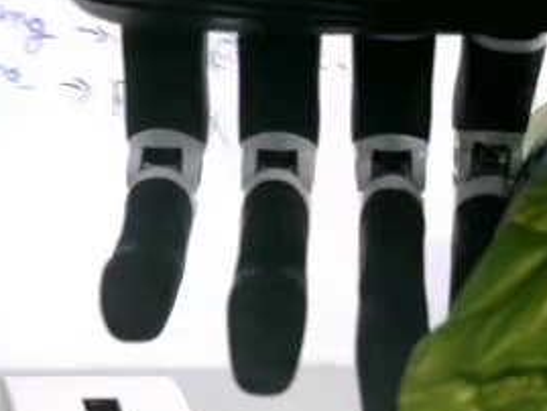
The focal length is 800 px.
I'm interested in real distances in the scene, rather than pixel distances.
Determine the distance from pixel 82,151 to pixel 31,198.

about 0.047 m

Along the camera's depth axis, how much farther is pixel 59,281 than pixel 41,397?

about 0.060 m

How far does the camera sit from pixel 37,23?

about 0.484 m

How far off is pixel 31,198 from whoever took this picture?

about 0.462 m

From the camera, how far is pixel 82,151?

about 0.490 m

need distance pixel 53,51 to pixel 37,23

about 0.021 m

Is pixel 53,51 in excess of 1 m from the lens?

no

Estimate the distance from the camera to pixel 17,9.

about 0.476 m

